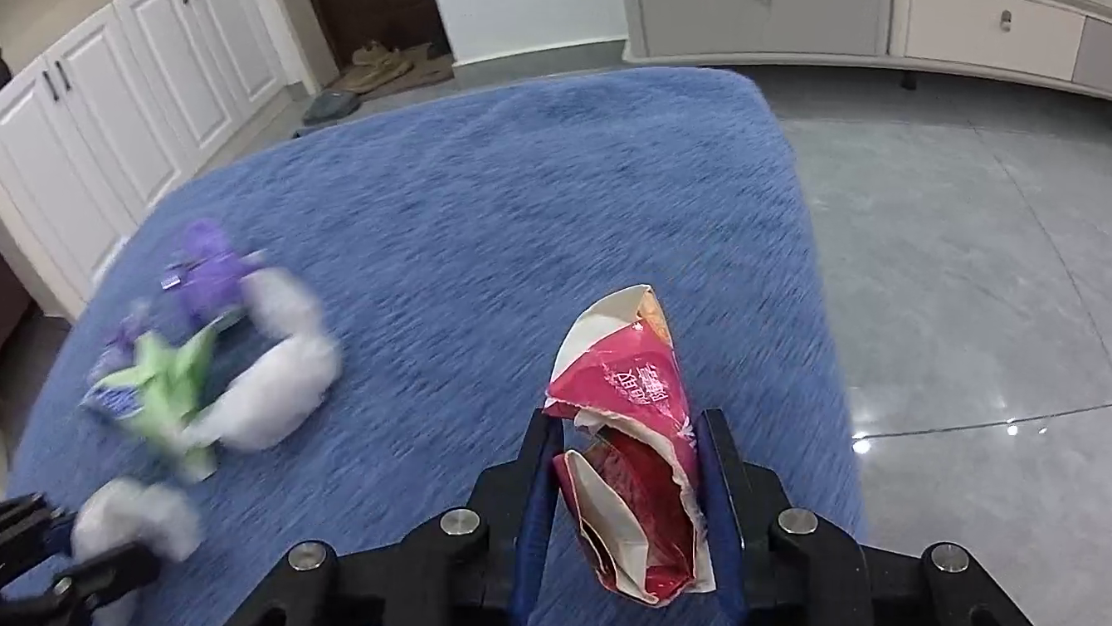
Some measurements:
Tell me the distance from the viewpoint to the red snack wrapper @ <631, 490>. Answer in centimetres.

The camera is 9.6 cm from the red snack wrapper @ <631, 490>.

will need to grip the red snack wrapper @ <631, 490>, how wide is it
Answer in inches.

About 1.1 in.

